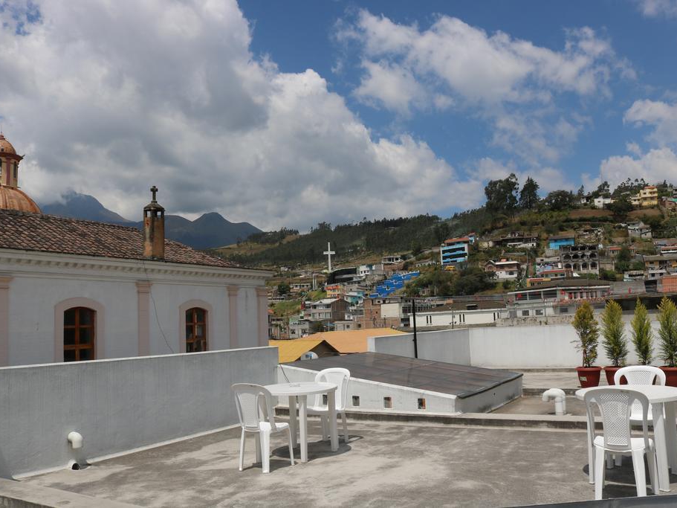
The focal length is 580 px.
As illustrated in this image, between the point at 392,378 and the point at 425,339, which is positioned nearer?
the point at 392,378

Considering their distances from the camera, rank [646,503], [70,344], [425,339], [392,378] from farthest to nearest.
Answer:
[425,339] → [70,344] → [392,378] → [646,503]

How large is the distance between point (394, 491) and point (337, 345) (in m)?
22.2

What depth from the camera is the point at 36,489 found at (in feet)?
18.0

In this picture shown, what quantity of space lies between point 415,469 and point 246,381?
5423mm

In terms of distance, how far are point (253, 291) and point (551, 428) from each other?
1315 centimetres

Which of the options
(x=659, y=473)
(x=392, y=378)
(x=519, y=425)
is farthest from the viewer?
(x=392, y=378)

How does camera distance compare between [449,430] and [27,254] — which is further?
[27,254]

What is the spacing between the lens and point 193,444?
935 cm

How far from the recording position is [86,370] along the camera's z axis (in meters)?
8.46

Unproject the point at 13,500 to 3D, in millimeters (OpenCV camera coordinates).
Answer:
(-2919, 2208, 5223)

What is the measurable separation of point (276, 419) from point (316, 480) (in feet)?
15.4

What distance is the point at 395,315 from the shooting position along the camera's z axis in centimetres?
7288

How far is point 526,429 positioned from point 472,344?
13.4m

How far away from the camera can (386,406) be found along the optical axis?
11.4 metres

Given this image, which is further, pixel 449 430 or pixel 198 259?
pixel 198 259

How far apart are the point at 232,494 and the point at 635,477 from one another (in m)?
4.01

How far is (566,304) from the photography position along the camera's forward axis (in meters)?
32.6

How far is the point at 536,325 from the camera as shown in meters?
22.9

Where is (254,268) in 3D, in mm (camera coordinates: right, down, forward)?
(-2937, 524, 20226)

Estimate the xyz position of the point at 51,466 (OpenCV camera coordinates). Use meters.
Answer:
(-3.88, 2.88, 7.87)

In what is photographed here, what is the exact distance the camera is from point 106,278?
14981mm

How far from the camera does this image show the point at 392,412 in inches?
401
